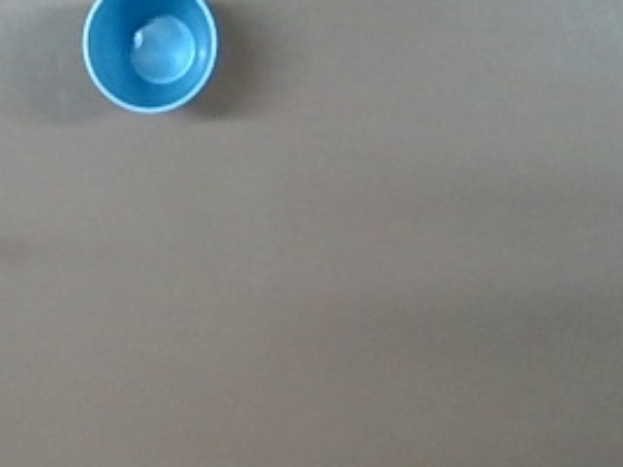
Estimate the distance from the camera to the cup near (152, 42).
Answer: 24.1 inches.
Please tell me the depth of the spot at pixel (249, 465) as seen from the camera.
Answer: 26.4 inches.
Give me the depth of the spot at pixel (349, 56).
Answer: 24.8 inches.
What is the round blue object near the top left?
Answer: It is a blue cup seen from above.
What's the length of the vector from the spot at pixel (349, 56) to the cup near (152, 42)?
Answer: 5.4 inches.
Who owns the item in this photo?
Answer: The photo can't show that.
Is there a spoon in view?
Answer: No, there isn't one.
